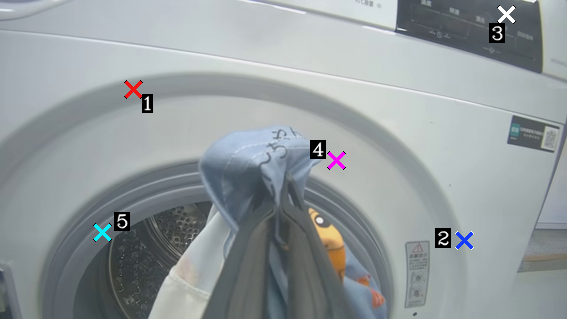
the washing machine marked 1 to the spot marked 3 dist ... 317 mm
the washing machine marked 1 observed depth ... 152 mm
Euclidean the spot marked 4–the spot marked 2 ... 152 mm
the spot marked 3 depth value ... 181 mm
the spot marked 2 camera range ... 205 mm
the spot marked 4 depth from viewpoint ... 187 mm
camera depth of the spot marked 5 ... 179 mm
